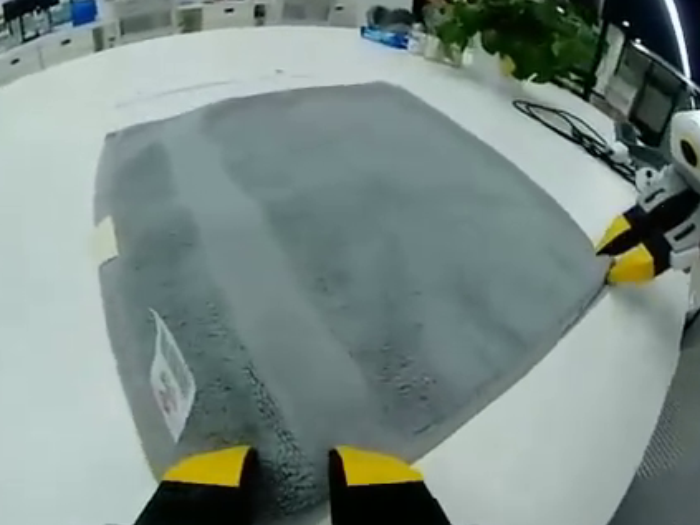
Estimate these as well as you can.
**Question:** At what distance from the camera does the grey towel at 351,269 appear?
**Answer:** 18.4 centimeters

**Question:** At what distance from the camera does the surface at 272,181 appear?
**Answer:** 23.9 centimeters

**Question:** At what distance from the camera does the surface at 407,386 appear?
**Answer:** 14.2 centimeters

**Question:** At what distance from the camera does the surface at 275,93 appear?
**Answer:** 38.1 centimeters

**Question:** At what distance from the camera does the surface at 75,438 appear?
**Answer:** 9.8 centimeters

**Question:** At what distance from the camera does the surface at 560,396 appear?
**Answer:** 15.9 centimeters

